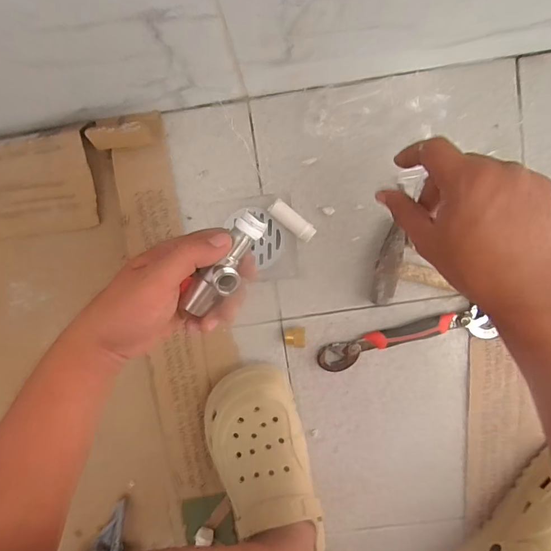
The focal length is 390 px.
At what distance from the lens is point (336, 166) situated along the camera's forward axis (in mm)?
451

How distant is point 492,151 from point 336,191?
179 millimetres

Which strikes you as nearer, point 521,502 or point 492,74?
point 492,74

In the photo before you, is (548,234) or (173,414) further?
(173,414)

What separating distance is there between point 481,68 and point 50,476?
556mm

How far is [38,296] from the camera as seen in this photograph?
478 millimetres

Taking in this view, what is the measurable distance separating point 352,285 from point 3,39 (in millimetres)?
387

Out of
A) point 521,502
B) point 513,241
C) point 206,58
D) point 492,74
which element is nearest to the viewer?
point 513,241

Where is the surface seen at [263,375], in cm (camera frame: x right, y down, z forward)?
(-1.4, 11.6, 44.6)

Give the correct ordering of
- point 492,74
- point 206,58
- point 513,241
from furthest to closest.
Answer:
point 492,74 → point 206,58 → point 513,241

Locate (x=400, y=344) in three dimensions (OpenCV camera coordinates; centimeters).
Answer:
(15.4, 8.5, 48.0)

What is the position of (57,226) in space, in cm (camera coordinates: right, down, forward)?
(-25.8, -5.7, 45.0)

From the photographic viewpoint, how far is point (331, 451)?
0.51m

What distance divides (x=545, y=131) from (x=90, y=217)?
0.53m

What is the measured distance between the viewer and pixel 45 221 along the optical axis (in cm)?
44.8

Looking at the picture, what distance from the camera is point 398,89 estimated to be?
0.41 m

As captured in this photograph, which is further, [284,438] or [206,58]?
[284,438]

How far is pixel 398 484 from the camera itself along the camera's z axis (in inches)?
20.12

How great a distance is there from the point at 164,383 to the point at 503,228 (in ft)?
1.31

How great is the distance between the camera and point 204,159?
1.483 ft

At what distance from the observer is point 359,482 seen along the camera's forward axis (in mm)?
514

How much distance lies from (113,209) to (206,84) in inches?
7.11

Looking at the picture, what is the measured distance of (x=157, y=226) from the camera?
0.45 meters
